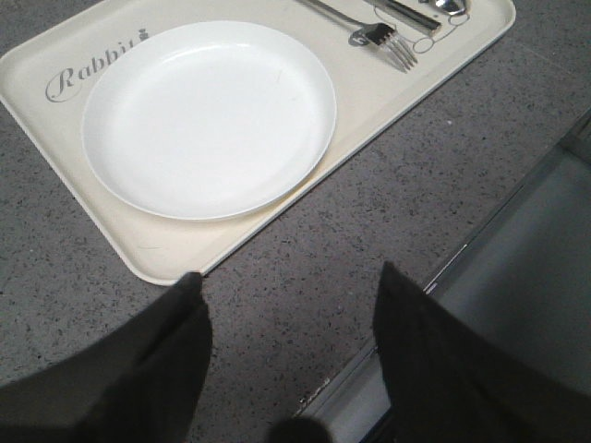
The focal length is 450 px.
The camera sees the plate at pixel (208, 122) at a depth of 0.35 m.
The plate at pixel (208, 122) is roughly 0.18 m across.
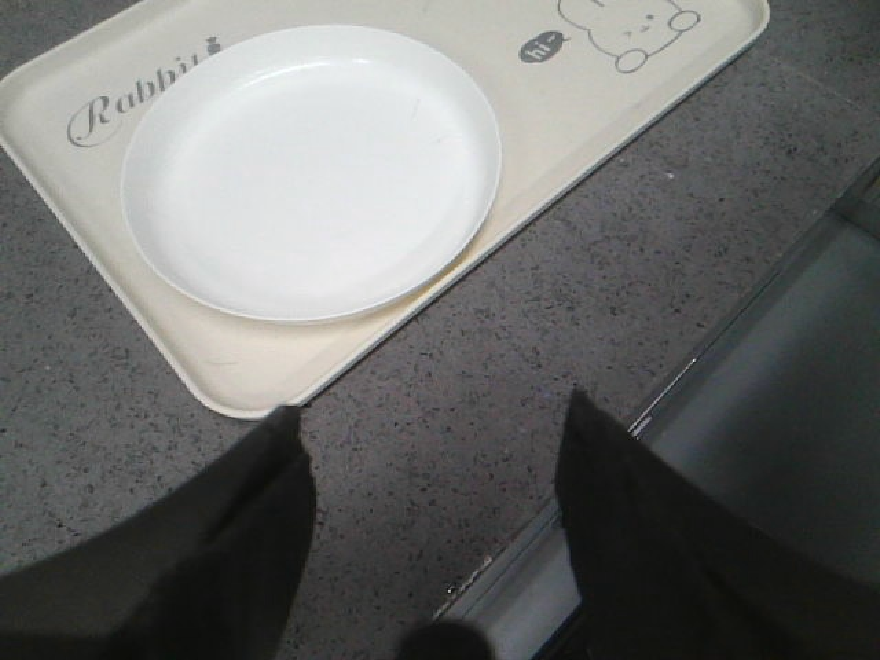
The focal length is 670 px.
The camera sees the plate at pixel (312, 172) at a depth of 0.35 m.
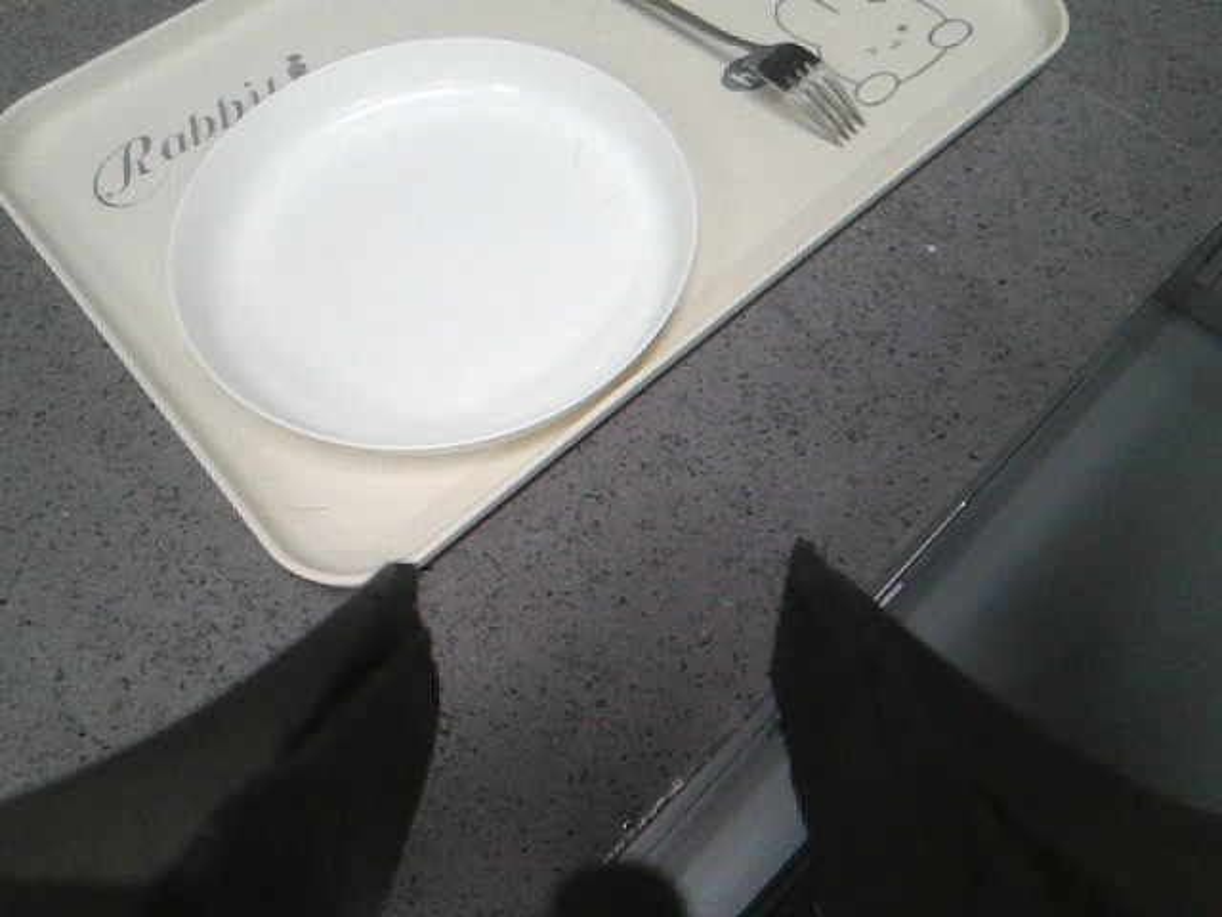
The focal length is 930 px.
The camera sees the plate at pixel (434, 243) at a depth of 0.35 m.
